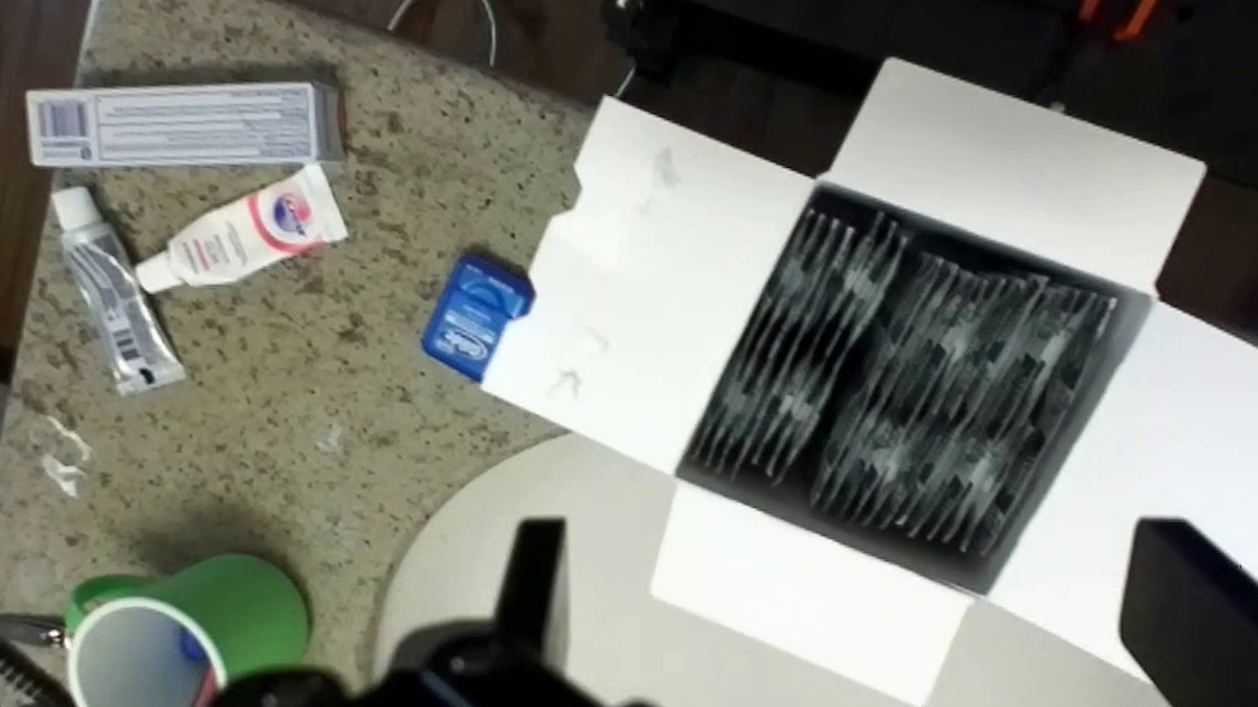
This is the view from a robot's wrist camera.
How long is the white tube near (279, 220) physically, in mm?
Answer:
~101 millimetres
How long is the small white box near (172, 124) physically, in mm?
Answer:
~145 millimetres
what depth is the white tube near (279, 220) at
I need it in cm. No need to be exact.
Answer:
~48 centimetres
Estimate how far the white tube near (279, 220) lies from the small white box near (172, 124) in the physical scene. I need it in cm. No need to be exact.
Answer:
~6 centimetres
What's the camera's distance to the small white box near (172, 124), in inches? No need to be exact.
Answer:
~18 inches
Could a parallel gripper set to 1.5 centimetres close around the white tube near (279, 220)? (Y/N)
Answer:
N
